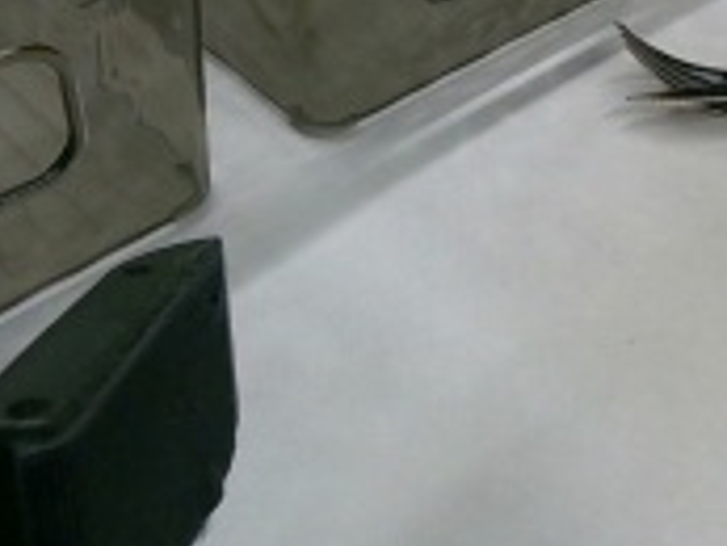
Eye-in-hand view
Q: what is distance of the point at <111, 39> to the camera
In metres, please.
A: About 0.178 m.
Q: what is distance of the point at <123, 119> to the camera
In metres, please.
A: About 0.193 m.
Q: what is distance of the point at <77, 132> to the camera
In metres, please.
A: About 0.186 m.
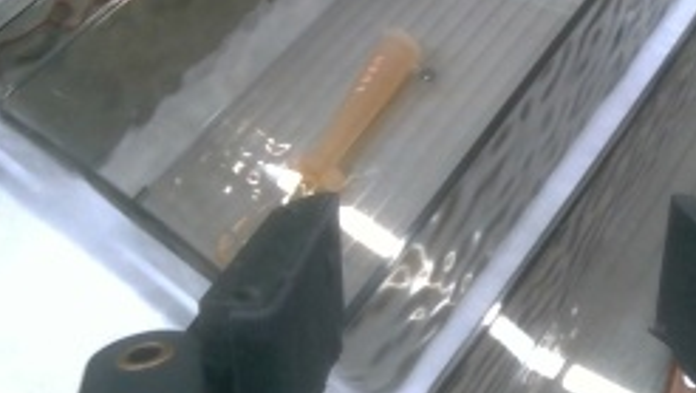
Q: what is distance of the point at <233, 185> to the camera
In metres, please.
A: About 0.282 m.
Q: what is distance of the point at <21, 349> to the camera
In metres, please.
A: About 0.270 m.
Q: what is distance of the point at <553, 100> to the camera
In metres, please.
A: About 0.202 m.
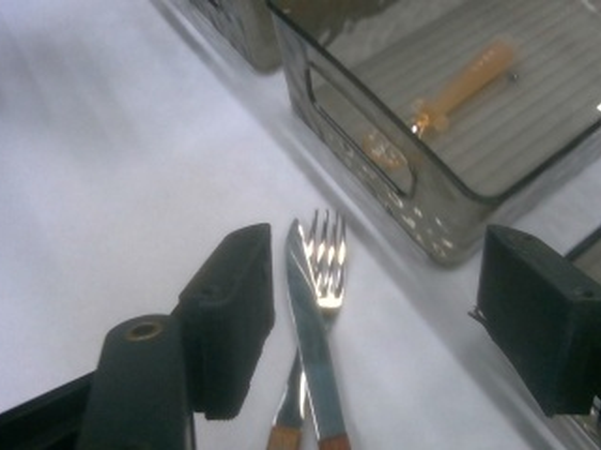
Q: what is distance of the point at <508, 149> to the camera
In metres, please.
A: About 0.235 m.
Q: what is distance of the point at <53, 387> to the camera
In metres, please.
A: About 0.211 m.
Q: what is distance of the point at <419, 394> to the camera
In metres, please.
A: About 0.185 m.
